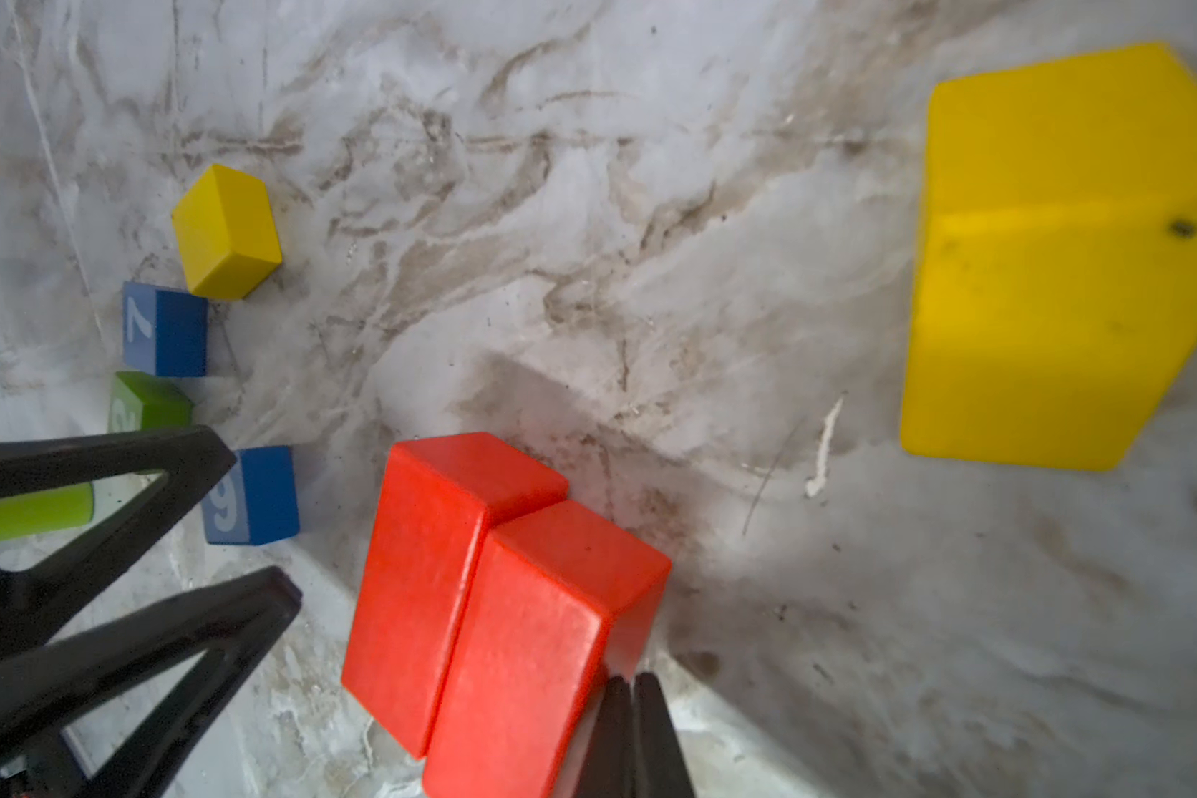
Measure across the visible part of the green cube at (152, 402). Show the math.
Real size ≈ 3.1 cm
Endpoints: (110, 402), (192, 402)
Apparent size = 192 - 110 = 82 px
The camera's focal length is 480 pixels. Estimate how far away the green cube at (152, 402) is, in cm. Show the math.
Depth = focal length · real size / apparent size = 480 · 3.1 / 82 = 18.1 cm
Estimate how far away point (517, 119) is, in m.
0.118
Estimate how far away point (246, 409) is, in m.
0.179
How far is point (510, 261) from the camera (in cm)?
12.1
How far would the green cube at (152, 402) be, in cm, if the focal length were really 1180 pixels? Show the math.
Depth = focal length · real size / apparent size = 1180 · 3.1 / 82 = 44.6 cm
